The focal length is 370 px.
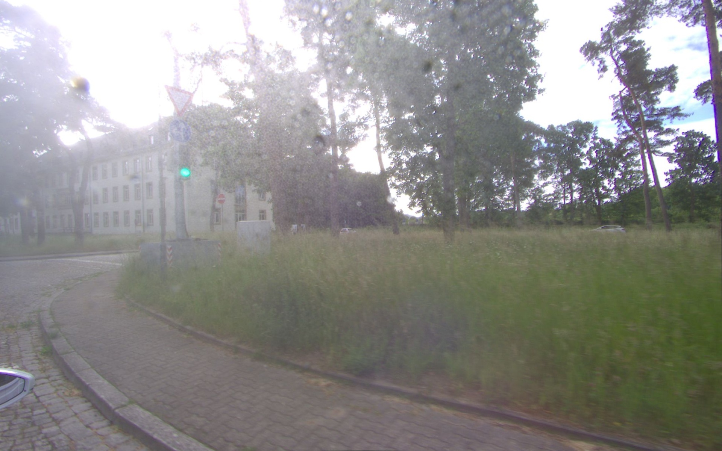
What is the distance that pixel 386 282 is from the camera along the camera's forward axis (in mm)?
4450

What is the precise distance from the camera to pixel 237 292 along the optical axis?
5.22 m

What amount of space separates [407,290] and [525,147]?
48.7ft

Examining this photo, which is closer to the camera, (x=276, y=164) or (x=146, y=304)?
(x=146, y=304)

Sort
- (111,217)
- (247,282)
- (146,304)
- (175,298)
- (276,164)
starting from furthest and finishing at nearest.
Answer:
1. (111,217)
2. (276,164)
3. (146,304)
4. (175,298)
5. (247,282)

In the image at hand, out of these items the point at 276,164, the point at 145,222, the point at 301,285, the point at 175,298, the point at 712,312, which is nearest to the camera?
the point at 712,312

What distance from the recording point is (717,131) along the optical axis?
17.1 m

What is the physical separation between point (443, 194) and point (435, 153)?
2259 mm

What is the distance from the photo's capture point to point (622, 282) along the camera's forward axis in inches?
132

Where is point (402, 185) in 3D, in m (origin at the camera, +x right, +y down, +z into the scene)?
(2.28, -2.48, 20.28)

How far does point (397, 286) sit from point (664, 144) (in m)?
53.2

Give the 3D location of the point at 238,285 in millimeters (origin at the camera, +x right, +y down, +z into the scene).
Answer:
(-1882, 780, 5675)

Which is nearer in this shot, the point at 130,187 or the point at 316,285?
the point at 316,285

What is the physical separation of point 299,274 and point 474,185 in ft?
52.9

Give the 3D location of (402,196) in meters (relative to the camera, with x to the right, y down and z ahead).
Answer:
(2.07, -1.74, 18.68)

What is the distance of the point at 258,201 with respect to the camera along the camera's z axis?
2203 inches

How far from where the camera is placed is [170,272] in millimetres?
7325

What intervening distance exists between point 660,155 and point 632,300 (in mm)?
53817

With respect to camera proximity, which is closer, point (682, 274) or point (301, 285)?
point (682, 274)

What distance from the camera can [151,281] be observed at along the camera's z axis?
775 cm

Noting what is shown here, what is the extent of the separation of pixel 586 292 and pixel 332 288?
2997 millimetres

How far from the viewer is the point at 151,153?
164ft

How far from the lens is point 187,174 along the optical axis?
950 centimetres
